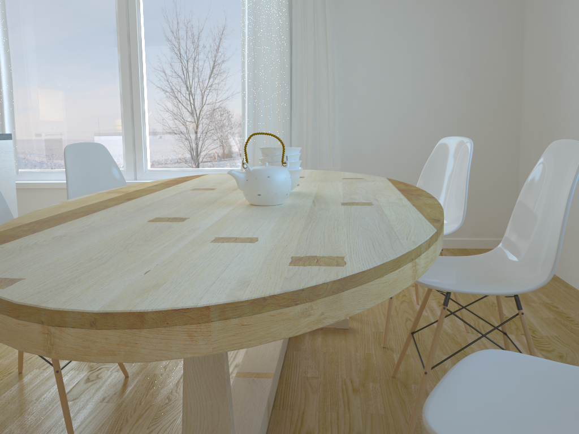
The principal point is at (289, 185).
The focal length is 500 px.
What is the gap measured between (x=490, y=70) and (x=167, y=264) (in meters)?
3.55

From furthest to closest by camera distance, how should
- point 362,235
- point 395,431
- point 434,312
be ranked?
point 434,312
point 395,431
point 362,235

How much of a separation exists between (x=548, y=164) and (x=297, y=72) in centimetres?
245

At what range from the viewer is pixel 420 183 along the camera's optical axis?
8.49 feet

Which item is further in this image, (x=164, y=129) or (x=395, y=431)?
(x=164, y=129)

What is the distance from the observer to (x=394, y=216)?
48.5 inches

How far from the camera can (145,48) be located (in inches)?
161

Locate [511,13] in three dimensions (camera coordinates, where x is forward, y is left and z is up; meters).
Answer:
(3.70, -1.65, 1.28)

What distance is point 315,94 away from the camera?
3828 mm

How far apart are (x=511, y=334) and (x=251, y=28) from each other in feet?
9.13

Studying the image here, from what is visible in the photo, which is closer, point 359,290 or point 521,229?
point 359,290

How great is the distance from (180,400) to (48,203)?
303 cm

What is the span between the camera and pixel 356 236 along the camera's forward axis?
101 centimetres

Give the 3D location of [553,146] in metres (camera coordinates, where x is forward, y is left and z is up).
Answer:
(1.65, -0.87, 0.13)

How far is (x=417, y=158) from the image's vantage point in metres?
3.89

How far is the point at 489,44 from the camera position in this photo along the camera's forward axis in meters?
3.75

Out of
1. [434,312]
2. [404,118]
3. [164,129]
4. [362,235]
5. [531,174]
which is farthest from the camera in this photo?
[164,129]

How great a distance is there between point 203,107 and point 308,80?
907 mm

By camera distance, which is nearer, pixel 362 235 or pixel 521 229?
pixel 362 235

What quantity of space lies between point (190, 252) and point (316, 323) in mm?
294

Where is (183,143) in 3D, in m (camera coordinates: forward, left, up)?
(4.15, 0.88, 0.35)

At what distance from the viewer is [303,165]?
3.88 meters

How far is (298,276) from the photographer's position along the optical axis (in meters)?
0.74
